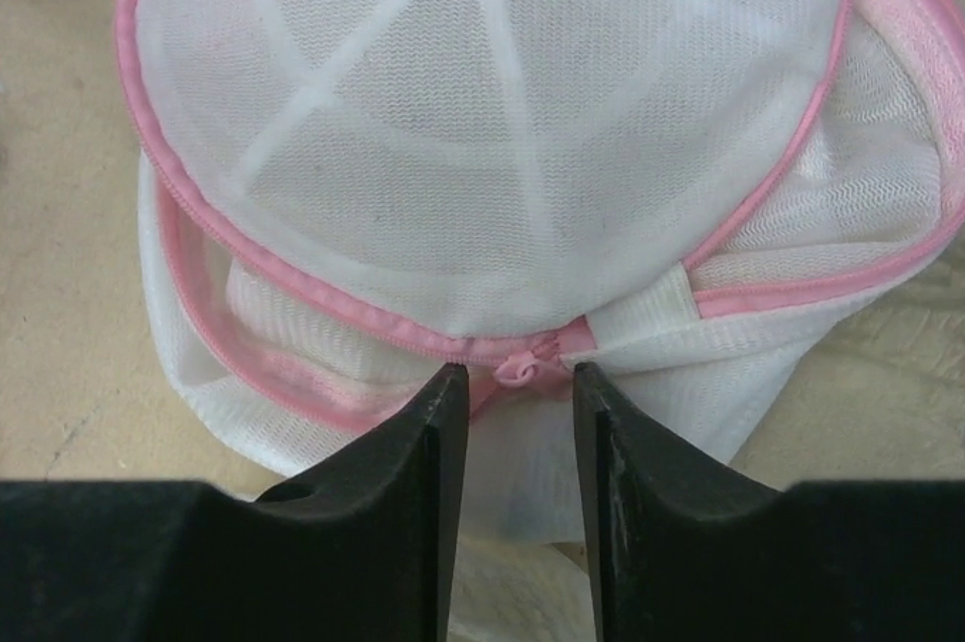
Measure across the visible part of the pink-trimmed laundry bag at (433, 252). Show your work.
Actual size ≈ 18.0 cm
Opposite edges: (141, 252), (940, 252)
Size in the image = 940 - 141 = 799 px
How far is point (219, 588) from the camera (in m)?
0.037
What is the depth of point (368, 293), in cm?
12.7
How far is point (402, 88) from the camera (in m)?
0.114
